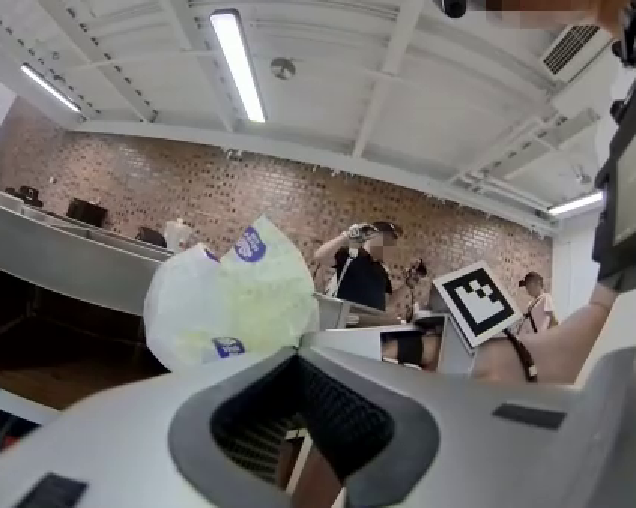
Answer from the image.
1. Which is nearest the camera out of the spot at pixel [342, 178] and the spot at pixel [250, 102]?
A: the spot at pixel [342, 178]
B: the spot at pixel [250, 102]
B: the spot at pixel [250, 102]
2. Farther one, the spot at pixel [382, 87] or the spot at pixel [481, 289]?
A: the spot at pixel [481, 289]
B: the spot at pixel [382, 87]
B: the spot at pixel [382, 87]
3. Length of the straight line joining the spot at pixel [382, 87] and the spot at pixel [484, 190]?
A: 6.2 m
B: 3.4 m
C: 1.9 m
C: 1.9 m
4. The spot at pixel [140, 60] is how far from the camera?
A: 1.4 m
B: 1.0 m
A: 1.4 m
